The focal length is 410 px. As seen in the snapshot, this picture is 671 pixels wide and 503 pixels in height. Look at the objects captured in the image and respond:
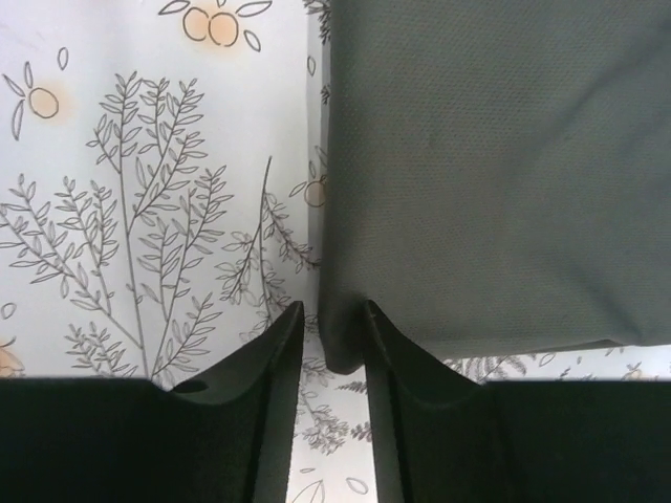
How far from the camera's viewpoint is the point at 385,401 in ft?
0.254

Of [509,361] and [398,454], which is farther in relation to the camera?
[509,361]

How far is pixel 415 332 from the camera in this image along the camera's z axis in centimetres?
15.4

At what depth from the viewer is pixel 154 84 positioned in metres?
0.126

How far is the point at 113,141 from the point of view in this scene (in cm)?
12.8

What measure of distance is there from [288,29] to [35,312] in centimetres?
12.6

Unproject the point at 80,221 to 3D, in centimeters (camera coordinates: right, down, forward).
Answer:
(-8.3, -1.1, 13.3)

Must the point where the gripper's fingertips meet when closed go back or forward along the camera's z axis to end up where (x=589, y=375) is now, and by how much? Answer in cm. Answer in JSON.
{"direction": "forward", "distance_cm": 3.4}

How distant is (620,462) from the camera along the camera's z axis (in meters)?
0.030

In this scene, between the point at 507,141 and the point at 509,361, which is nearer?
the point at 507,141

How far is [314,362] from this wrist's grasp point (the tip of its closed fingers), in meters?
0.025

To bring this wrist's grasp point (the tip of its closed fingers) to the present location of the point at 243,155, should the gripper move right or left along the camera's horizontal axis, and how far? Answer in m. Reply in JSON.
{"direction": "left", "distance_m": 0.029}

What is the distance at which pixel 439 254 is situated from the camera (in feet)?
0.480

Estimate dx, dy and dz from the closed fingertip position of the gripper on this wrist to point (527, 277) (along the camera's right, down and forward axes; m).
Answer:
(0.073, -0.011, 0.005)

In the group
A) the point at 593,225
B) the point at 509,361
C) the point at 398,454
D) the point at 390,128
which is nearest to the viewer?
the point at 398,454

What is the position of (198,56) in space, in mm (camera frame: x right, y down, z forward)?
(-42, -61, 125)

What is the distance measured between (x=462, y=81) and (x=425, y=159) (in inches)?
1.04

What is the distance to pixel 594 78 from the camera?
136 millimetres

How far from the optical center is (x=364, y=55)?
0.123m

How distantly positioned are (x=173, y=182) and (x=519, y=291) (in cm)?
13.0

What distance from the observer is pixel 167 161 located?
13.2cm

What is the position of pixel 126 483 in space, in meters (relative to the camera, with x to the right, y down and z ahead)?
(-0.017, 0.018, 0.033)

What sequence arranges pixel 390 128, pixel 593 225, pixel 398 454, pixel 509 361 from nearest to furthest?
pixel 398 454 < pixel 390 128 < pixel 593 225 < pixel 509 361

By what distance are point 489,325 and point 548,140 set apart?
7.0 cm

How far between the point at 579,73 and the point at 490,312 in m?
0.087

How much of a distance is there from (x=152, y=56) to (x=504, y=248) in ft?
0.438
